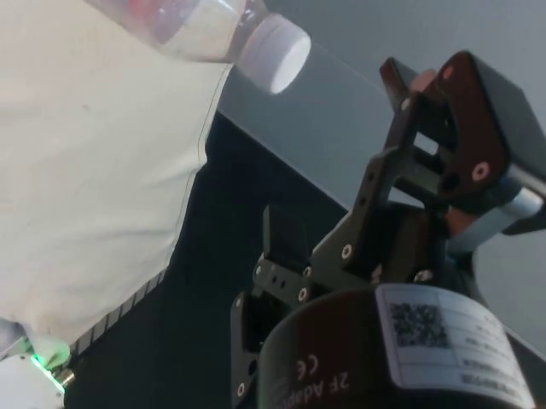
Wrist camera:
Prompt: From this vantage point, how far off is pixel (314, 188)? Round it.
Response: roughly 145 cm

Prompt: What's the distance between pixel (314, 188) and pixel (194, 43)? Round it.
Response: roughly 122 cm

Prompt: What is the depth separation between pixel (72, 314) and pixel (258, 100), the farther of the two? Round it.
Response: roughly 54 cm

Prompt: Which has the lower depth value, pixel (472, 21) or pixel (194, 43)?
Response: pixel (194, 43)

